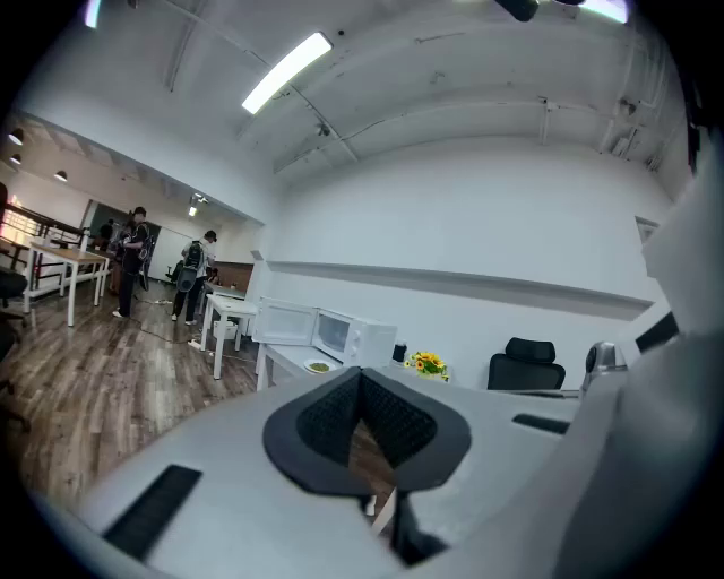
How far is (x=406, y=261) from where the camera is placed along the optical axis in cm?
149.9

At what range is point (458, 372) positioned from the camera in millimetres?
1186

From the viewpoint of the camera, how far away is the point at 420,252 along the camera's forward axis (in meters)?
1.45

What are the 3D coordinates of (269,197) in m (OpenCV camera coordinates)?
(-1.720, -1.696, 2.780)

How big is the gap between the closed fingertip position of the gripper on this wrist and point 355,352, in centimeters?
71.0

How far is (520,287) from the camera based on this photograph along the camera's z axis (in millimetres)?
1072

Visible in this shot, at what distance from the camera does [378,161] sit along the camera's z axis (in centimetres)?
196.7

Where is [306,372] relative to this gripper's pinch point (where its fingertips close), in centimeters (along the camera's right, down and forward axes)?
(-25.1, 32.3, 57.8)

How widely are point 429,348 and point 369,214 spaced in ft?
4.95

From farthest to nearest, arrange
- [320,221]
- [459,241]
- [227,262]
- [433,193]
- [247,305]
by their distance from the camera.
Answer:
[227,262]
[320,221]
[247,305]
[433,193]
[459,241]

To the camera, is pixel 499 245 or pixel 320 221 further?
pixel 320 221

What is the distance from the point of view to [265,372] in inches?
35.48

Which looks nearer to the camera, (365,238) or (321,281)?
(365,238)

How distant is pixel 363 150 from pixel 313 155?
83.1cm

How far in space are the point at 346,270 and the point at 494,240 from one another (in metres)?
1.52

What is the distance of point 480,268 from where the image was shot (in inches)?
46.21

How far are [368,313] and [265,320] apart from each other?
107.3 cm

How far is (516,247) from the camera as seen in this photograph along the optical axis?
41.29 inches

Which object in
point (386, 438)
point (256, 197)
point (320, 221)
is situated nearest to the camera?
point (386, 438)

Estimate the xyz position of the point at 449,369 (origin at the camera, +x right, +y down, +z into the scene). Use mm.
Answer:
(722, 672, 1232)

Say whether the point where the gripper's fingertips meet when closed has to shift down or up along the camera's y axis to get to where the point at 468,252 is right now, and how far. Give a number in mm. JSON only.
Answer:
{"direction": "up", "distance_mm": 333}

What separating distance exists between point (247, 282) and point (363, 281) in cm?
292.2

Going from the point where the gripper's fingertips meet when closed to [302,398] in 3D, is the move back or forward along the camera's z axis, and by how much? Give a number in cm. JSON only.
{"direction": "back", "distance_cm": 4.0}

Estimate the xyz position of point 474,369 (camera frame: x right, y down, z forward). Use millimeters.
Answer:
(892, 648, 1131)

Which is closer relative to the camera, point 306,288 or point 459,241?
point 459,241

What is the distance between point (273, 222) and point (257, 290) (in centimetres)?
131.0

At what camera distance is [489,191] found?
1.21 meters
